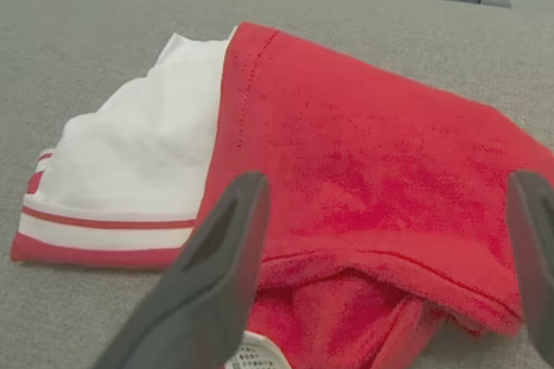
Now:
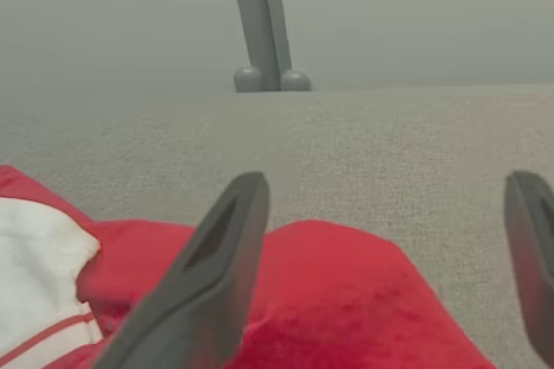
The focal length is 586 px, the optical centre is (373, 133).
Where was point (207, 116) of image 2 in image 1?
[443, 19]
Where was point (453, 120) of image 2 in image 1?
out of view
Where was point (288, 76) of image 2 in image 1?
out of view
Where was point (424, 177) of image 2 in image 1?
out of view
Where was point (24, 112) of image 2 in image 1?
out of view
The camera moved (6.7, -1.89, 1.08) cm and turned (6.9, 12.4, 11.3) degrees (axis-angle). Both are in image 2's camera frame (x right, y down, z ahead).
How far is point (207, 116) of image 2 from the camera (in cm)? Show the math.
Match in image 1: (443, 19)
Lens distortion: small
Corrected for the turn = (443, 19) rotated by (-6.9, -12.4, -11.3) degrees = (300, 92)
Shift in x = 300 - 207 = 93 px
Pixels from centre = 300 - 373 = -73 px
Depth = (focal length * move right - pixels from centre * move ahead) / shift = (586 * 6.7 - (-73) * 1.08) / 93 = (3926.2 - (-78.84)) / 93 = 4005.04 / 93 = 43.1 cm
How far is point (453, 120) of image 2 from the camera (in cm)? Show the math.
Match in image 1: out of view, so can't triangulate
Depth: about 41.3 cm
